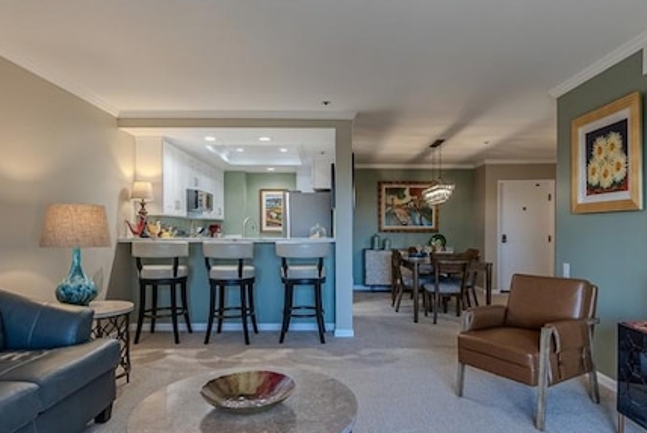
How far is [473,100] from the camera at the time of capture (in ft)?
13.2

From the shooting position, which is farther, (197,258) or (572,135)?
(197,258)

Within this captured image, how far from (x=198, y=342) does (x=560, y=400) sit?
10.5ft

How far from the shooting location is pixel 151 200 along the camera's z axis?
477 cm

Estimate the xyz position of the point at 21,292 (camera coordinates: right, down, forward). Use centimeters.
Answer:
(-220, 56, 309)

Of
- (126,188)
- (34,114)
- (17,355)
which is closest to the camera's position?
(17,355)

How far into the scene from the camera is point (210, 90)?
12.3 feet

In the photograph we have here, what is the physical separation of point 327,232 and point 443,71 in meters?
3.13

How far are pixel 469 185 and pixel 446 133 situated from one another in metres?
2.98

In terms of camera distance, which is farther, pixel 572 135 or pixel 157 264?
pixel 157 264

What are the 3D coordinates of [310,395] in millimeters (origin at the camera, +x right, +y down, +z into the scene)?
(-55, 797, 1816)

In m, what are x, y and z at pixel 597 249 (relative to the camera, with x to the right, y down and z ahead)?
(2.11, 0.25, 3.13)

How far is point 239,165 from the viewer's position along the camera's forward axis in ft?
24.3

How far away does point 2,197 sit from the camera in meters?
2.92

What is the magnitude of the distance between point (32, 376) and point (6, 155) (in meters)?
1.75

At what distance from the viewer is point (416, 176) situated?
807 cm

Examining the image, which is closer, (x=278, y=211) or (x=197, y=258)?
(x=197, y=258)

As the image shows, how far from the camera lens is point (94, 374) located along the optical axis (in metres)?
2.29

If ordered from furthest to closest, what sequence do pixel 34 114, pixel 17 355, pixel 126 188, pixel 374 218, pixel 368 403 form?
pixel 374 218, pixel 126 188, pixel 34 114, pixel 368 403, pixel 17 355

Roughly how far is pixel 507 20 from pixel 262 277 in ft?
11.1

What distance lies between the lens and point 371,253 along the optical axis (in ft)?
24.8

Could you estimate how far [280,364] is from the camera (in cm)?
353

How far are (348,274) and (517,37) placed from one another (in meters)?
2.68
